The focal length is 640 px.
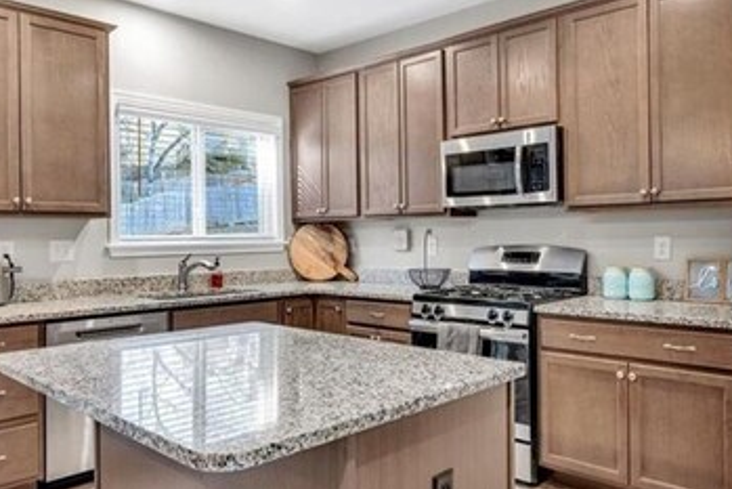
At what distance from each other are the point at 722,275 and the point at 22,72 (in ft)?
12.0

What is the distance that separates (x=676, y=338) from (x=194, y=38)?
11.7 ft

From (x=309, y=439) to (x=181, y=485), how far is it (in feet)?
2.43

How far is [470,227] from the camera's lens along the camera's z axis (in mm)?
4206

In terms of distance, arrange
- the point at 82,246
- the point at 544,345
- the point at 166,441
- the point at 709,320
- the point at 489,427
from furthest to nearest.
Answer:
the point at 82,246
the point at 544,345
the point at 709,320
the point at 489,427
the point at 166,441

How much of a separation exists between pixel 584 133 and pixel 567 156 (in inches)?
6.0

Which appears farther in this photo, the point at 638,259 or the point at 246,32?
the point at 246,32

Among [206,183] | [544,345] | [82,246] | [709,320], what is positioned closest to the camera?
[709,320]

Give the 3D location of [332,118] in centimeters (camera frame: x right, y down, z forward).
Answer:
(-24, -93, 470)

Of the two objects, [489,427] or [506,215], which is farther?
[506,215]

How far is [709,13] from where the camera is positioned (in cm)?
280

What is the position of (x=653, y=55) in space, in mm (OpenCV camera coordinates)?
(1384, -906, 2994)

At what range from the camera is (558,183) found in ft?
11.1

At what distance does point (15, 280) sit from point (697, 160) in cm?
357

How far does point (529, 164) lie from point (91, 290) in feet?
8.78

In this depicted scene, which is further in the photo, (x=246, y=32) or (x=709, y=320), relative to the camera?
(x=246, y=32)

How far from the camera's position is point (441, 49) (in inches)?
156

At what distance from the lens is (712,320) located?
2.55 m

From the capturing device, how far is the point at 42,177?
342 cm

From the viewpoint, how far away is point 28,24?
3347 mm

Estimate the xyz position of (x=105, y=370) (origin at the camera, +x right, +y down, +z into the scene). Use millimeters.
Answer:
(-641, 312, 1612)

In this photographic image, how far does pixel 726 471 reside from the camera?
2495 mm

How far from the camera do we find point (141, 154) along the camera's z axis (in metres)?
4.24
